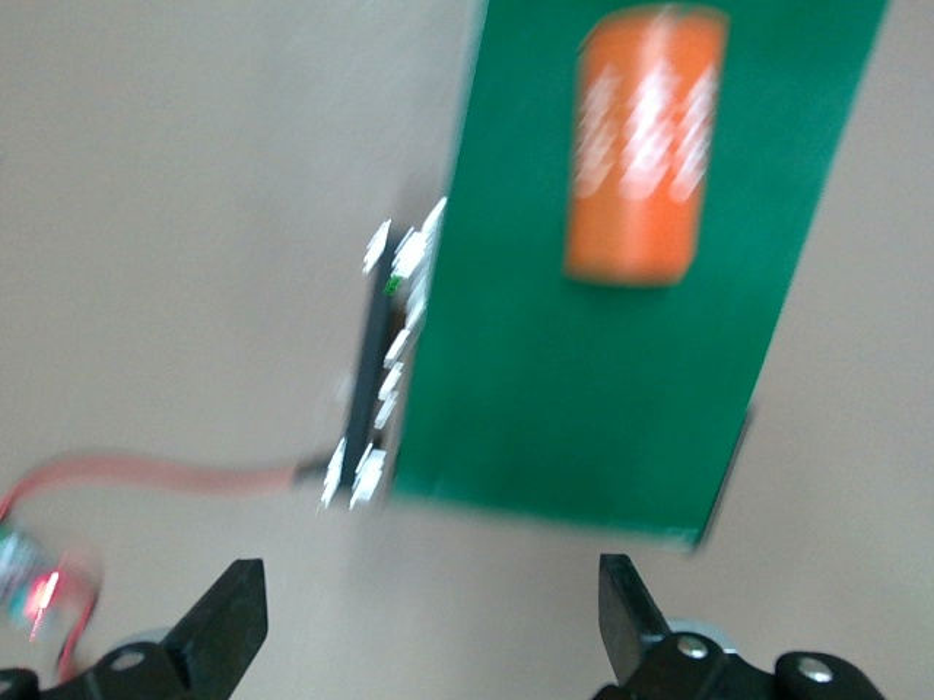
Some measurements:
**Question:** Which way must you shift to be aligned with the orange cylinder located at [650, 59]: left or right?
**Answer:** right

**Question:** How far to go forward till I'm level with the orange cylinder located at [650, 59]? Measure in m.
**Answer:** about 0.044 m

